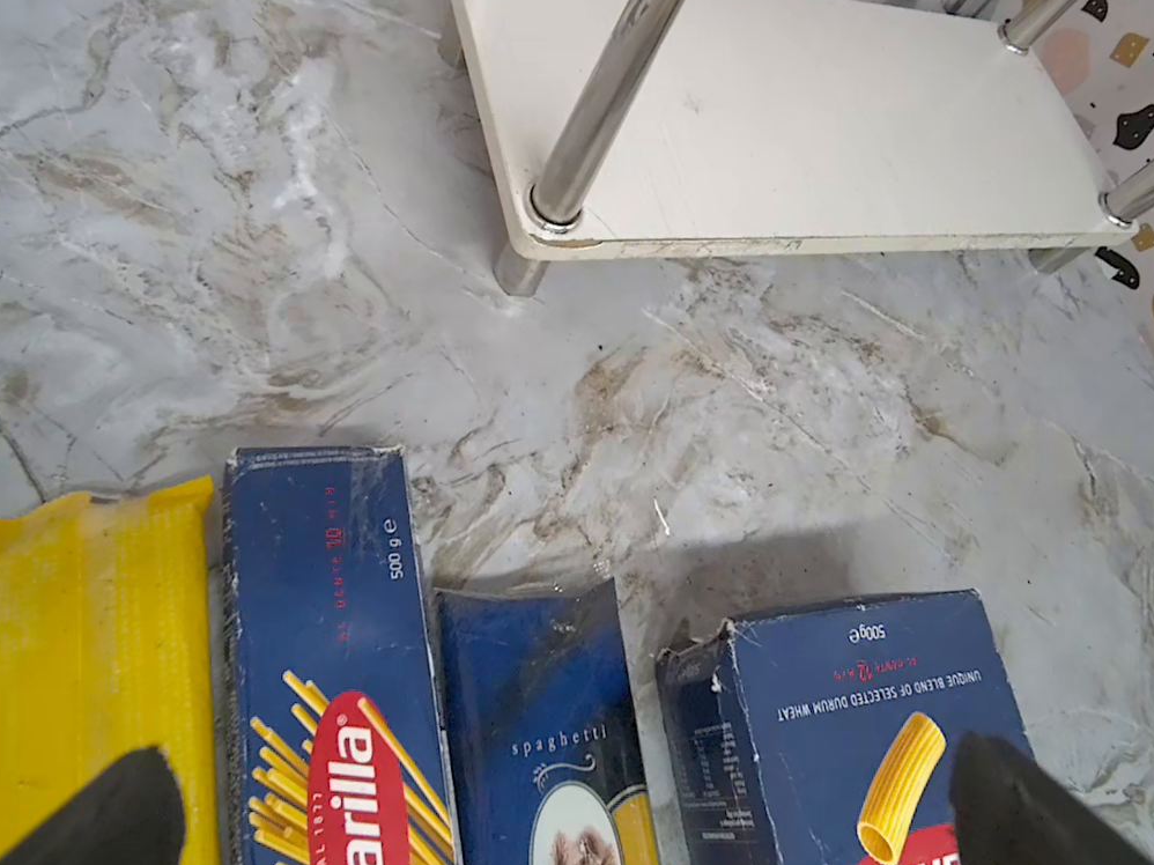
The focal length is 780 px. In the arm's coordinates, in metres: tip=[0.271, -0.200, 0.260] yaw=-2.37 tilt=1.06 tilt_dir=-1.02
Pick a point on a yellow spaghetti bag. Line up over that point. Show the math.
Yellow spaghetti bag: pixel (61, 642)
Where the gripper would land: (343, 831)
Error right in the image: about -0.102 m
Error up in the image: about 0.053 m
Image right, in the arm's axes = (cos(yaw), sin(yaw)) = (cos(-2.37), sin(-2.37)) = (-0.717, -0.697)
Image up, in the arm's axes = (-sin(yaw), cos(yaw)) = (0.697, -0.717)
Move = error right * image right + error up * image up = -0.102 * (-0.717, -0.697) + 0.053 * (0.697, -0.717) = (0.110, 0.033) m
Target = tip + move = (0.271, -0.200) + (0.110, 0.033) = (0.381, -0.167) m
Length of the move = sqrt(0.110^2 + 0.033^2) = 0.115 m
Lined up to begin with (within 0.02 m)? 0.115 >= 0.02, so no
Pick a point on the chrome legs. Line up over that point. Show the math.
Chrome legs: pixel (616, 41)
Where the gripper would land: (343, 831)
Error right in the image: about 0.048 m
Error up in the image: about 0.239 m
Image right, in the arm's axes = (cos(yaw), sin(yaw)) = (cos(-2.37), sin(-2.37)) = (-0.717, -0.697)
Image up, in the arm's axes = (-sin(yaw), cos(yaw)) = (0.697, -0.717)
Move = error right * image right + error up * image up = 0.048 * (-0.717, -0.697) + 0.239 * (0.697, -0.717) = (0.132, -0.205) m
Target = tip + move = (0.271, -0.200) + (0.132, -0.205) = (0.403, -0.405) m
Length of the move = sqrt(0.132^2 + (-0.205)^2) = 0.244 m
Lined up to begin with (within 0.02 m)? 0.244 >= 0.02, so no
